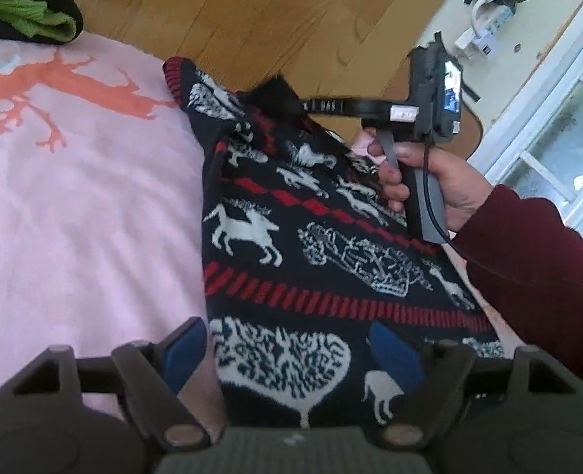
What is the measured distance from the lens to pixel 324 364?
0.195 m

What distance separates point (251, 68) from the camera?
546 millimetres

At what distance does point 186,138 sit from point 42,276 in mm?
202

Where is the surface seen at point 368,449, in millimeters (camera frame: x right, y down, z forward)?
(13, 36, 54)

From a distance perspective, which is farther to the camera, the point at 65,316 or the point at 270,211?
the point at 270,211

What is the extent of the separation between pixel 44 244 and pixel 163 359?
0.312 feet

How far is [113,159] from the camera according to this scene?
0.223 meters

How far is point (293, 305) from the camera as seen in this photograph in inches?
8.28

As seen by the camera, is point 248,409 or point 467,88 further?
point 467,88

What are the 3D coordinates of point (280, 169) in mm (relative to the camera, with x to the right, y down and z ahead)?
(-11, -62, 343)

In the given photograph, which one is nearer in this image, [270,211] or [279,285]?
[279,285]

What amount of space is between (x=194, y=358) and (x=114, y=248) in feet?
0.268

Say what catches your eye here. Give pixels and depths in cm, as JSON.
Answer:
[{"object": "dark navy sweater", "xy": [309, 239], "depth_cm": 27.8}, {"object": "pink sheet", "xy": [36, 205], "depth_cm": 15.7}]

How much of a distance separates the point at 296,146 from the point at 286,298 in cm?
23.1

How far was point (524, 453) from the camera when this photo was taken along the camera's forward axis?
0.047 m

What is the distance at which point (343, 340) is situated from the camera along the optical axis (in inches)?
8.50

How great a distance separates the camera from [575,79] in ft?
2.098

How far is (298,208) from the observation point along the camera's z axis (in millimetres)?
305
